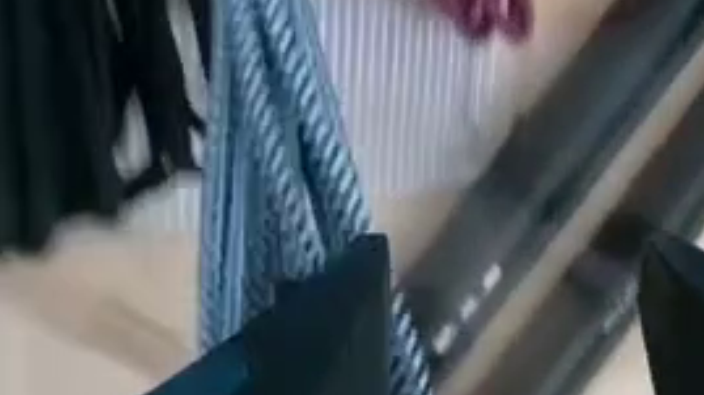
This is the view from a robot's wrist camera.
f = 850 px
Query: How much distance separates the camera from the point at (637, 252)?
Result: 262 millimeters
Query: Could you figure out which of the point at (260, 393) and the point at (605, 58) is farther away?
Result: the point at (605, 58)
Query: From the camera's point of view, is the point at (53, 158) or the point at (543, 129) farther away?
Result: the point at (543, 129)
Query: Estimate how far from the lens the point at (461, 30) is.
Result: 214 millimeters
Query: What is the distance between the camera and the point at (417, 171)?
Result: 230 millimeters
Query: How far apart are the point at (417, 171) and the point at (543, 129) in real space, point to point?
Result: 39 millimeters
